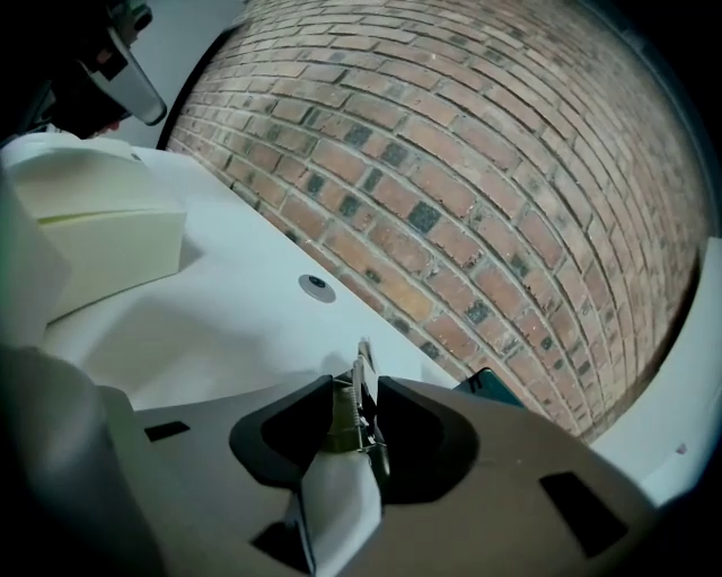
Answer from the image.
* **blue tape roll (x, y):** blue tape roll not visible
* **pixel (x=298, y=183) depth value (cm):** 28.9
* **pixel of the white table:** (x=214, y=327)
